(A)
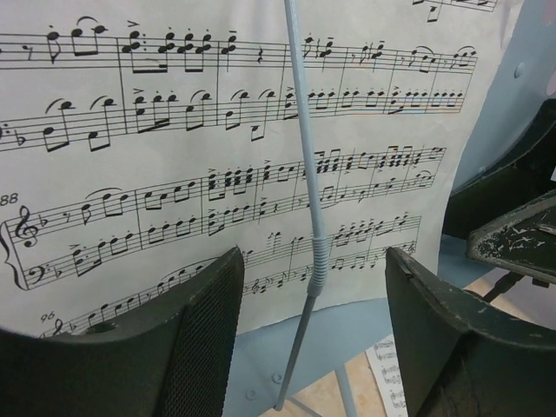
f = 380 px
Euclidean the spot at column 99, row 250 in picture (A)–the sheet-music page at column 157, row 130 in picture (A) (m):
0.042
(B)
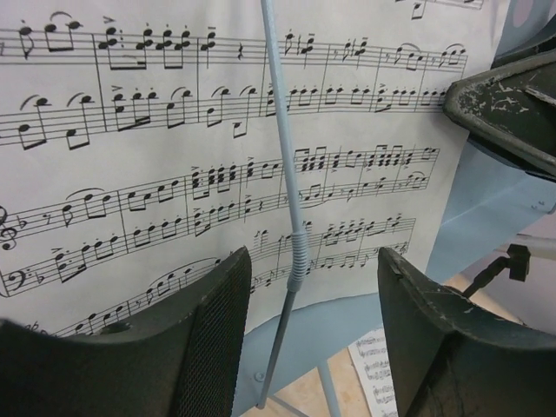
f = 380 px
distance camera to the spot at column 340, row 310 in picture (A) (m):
0.199
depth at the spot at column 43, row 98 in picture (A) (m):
0.094
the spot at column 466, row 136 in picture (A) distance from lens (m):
0.177
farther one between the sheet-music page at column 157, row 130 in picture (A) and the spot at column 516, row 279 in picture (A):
spot at column 516, row 279 in picture (A)
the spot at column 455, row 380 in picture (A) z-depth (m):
0.074
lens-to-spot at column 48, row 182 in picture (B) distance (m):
0.102
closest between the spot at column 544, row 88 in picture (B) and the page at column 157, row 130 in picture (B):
page at column 157, row 130 in picture (B)
